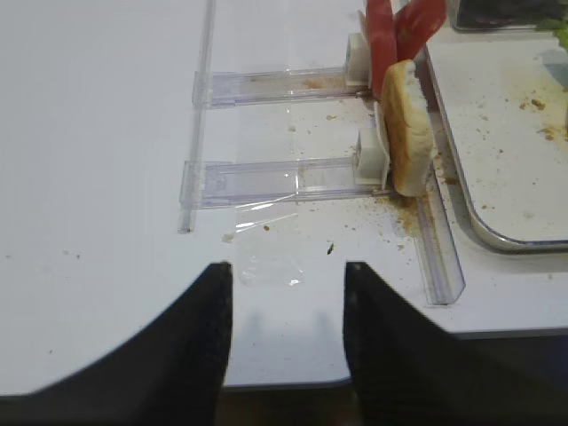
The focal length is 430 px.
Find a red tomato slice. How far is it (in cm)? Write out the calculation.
Pixel: (379, 49)
Edge pixels: (371, 49), (396, 47)
Apparent span = √((396 − 371)² + (49 − 47)²) = 25 px
Real span ≈ 1.8 cm
Distance = focal length × real span / apparent span = 430 × 1.8 / 25 = 31.0 cm
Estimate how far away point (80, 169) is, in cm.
34.8
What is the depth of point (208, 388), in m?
0.090
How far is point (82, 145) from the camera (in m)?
0.362
